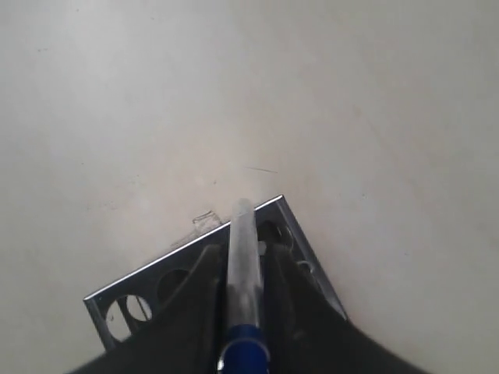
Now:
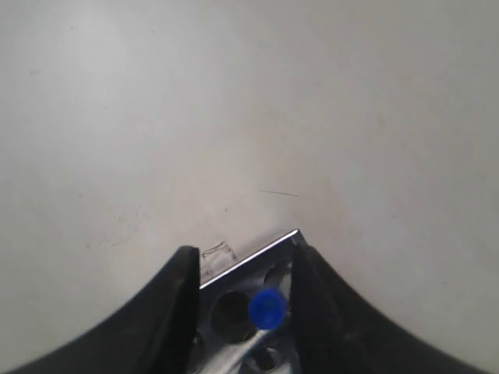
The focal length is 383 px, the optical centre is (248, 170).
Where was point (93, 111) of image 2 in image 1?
[95, 88]
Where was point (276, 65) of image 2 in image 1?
[264, 53]
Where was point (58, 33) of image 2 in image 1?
[64, 14]
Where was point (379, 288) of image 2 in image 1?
[345, 255]
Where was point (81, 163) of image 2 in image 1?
[83, 134]
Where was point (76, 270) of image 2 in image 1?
[78, 230]
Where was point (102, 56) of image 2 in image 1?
[105, 37]
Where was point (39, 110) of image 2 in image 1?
[45, 84]
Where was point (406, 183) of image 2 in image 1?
[373, 165]
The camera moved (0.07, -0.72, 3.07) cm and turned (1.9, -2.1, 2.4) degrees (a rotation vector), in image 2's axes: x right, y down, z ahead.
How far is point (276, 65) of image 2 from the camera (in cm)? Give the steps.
Same point in image 1: (264, 53)
Lens distortion: small
Without the rotation = (264, 53) rotated by (-1.9, 2.1, -2.4) degrees = (273, 66)
Parallax in x = 273 - 276 = -3 px, too small to triangulate
Estimated depth ≈ 26.7 cm
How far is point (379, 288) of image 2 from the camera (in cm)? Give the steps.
Same point in image 1: (345, 255)
Lens distortion: small
Without the rotation = (345, 255) rotated by (-1.9, 2.1, -2.4) degrees = (365, 265)
Parallax in y = 265 - 288 = -23 px
Pixels from centre = 265 - 170 = 95 px
Depth = (focal length · move down - pixels from centre · move ahead) / parallax = (383 · (-0.72) - 95 · 3.07) / (-23) = (-275.76 - 291.65) / (-23) = -567.41 / (-23) = 24.7 cm
